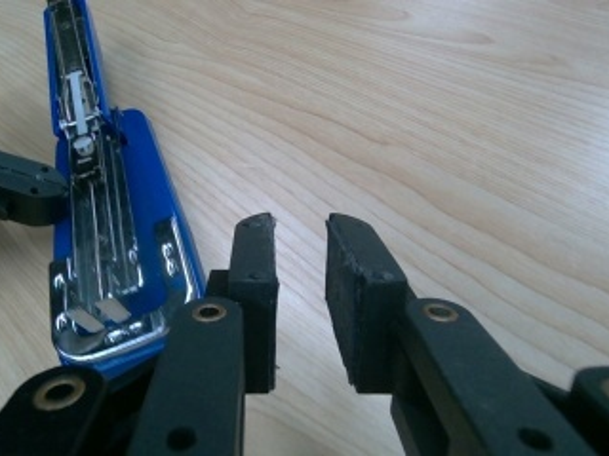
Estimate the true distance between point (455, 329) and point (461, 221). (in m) Roughly 0.113m.
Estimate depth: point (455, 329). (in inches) Roughly 2.6in.
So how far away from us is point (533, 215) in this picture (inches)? Roughly 6.7in.
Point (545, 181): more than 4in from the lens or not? Yes.
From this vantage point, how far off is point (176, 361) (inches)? Roughly 2.3in.
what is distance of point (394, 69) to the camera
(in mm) Roughly 225mm.
